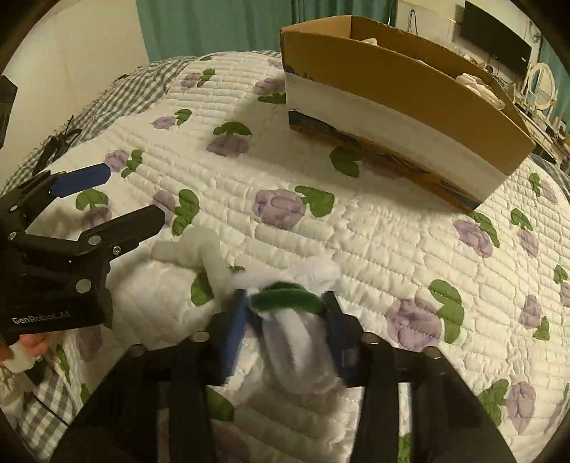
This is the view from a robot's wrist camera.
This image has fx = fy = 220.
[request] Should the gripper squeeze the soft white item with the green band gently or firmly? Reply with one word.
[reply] Gently
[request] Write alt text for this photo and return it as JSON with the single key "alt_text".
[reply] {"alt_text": "A black robot gripper holds a soft white item with a green band above a floral quilted bedspread, with an open cardboard box behind it."}
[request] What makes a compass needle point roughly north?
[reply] Earth's magnetic field
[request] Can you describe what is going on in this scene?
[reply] A black gripper is closed around a soft white item with a green band, over a white quilted cover printed with purple flowers and green leaves. An open cardboard box sits behind it, and another black gripper arm reaches in from the left. In the background there are teal curtains and a dark screen on the wall.
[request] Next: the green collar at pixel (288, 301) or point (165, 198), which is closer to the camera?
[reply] The green collar at pixel (288, 301)
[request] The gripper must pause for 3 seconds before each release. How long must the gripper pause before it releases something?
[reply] It must pause for 3 seconds before each release.
